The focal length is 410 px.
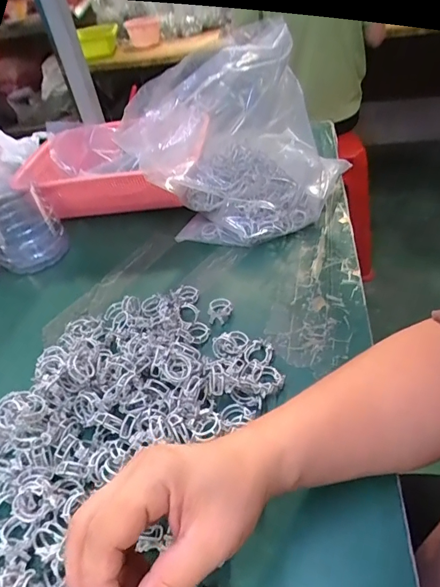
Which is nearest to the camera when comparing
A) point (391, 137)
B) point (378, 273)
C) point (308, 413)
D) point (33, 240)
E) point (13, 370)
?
point (308, 413)

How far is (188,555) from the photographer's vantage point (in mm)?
199

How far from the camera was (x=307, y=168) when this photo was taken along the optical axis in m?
0.532

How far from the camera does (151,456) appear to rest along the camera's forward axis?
21.5 centimetres

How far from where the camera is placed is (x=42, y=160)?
0.670 meters

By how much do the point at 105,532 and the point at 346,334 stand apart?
11.35 inches

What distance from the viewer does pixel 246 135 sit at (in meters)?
0.550

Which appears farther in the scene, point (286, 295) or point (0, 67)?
point (0, 67)

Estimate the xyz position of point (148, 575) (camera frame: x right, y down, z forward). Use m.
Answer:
(-0.034, 0.136, 0.197)

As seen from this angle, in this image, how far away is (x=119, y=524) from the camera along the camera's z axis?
0.192m

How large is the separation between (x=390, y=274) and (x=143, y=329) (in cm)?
115.2

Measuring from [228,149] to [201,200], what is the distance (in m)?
0.074

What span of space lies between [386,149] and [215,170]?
1980mm

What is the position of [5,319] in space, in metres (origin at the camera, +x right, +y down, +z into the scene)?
(-0.277, 0.033, 0.526)

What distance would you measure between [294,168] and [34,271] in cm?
38.5

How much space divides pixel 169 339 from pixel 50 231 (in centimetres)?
28.9

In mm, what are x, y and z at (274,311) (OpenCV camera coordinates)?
(60, 20, 446)

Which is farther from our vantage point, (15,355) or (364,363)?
(15,355)

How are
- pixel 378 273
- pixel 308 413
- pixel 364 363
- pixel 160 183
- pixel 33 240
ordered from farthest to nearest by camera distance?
pixel 378 273 → pixel 33 240 → pixel 160 183 → pixel 364 363 → pixel 308 413

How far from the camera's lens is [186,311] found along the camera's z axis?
450mm

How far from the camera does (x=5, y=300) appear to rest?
549 mm

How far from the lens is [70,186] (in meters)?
0.596
